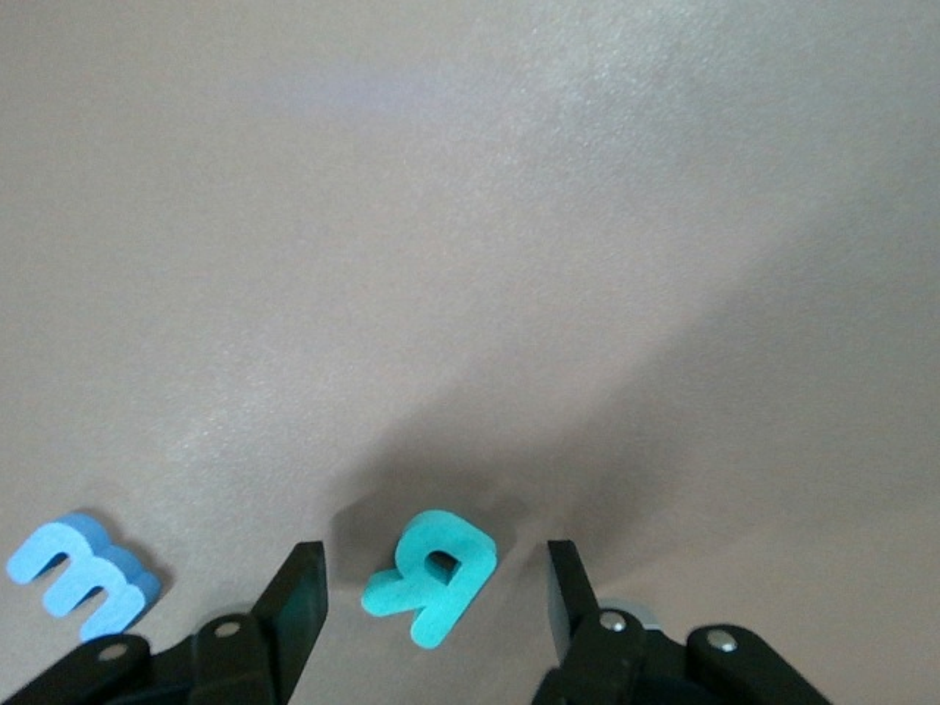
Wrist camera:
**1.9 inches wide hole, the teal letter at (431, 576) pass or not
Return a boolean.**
True

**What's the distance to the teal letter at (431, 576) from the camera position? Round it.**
15 centimeters, roughly.

